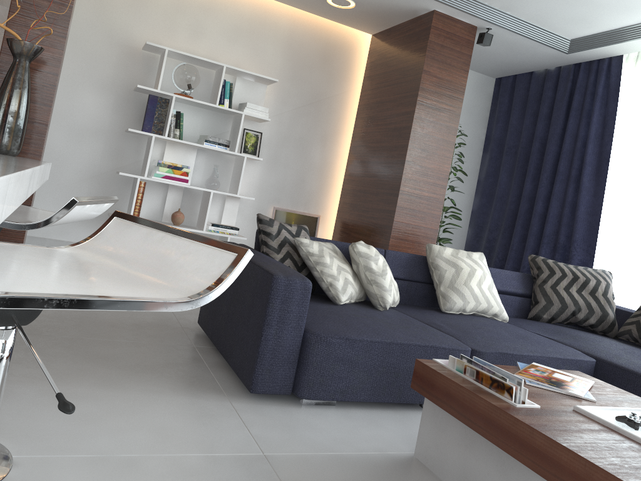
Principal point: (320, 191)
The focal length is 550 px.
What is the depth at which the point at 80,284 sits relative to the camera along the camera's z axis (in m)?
0.71

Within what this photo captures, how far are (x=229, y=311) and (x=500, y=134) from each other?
4275mm

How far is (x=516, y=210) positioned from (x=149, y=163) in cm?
356

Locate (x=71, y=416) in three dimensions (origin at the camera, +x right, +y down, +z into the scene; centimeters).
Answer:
(-77, 70, 172)

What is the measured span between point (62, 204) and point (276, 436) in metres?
3.40

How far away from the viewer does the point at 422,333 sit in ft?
8.34

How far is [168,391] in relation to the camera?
2.07 meters

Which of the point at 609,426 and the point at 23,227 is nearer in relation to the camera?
the point at 23,227

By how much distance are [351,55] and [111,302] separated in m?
5.13

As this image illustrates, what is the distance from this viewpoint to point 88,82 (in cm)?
457

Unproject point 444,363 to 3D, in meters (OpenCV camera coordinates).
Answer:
(0.44, 0.61, 1.95)

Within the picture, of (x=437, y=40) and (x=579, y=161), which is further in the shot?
(x=579, y=161)

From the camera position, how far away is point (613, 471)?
123 centimetres

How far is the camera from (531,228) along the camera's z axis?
524 cm

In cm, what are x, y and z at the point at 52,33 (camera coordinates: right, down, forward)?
(-88, -52, 181)

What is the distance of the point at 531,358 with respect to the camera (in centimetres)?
264

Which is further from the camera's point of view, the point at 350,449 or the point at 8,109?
the point at 8,109

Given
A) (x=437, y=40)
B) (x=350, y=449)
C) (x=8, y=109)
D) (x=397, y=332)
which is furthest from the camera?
(x=8, y=109)

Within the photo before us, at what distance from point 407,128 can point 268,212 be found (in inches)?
62.2

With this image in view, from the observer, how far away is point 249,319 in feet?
7.52

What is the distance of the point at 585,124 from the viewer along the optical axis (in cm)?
498

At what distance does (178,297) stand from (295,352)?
151 cm

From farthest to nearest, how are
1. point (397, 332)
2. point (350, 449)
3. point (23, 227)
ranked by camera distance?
point (397, 332) → point (350, 449) → point (23, 227)
